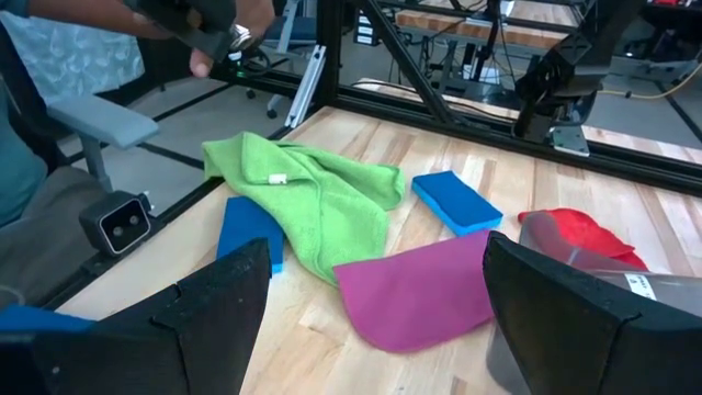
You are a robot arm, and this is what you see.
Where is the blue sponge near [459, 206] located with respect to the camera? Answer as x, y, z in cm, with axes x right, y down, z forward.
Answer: (13.0, 1.4, 42.5)
